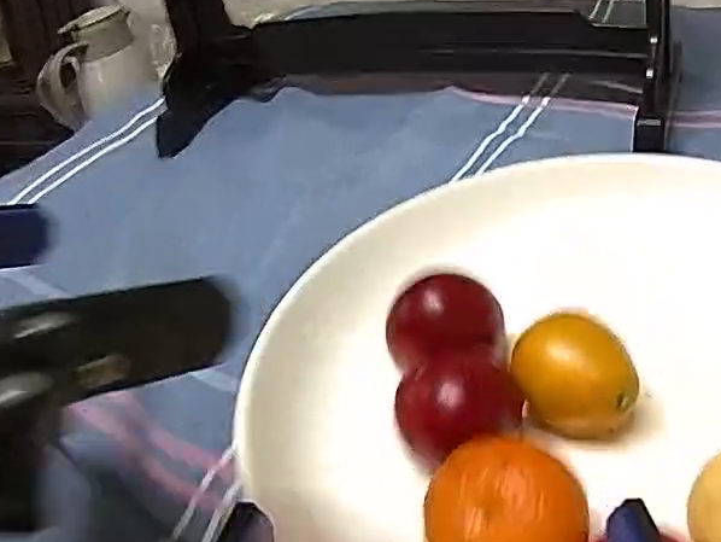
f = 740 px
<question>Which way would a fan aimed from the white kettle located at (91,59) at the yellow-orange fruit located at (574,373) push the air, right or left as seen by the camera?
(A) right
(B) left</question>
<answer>A</answer>
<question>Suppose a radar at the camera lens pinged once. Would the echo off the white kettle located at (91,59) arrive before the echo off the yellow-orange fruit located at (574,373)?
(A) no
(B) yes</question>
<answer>A</answer>
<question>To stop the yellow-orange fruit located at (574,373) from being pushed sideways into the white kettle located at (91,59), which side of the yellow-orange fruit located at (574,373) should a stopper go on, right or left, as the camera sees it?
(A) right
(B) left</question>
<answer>B</answer>
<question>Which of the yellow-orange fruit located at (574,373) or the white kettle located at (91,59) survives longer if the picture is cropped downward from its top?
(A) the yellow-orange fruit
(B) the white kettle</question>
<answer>A</answer>
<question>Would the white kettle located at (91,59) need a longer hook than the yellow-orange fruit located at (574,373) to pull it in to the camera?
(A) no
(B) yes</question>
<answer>B</answer>
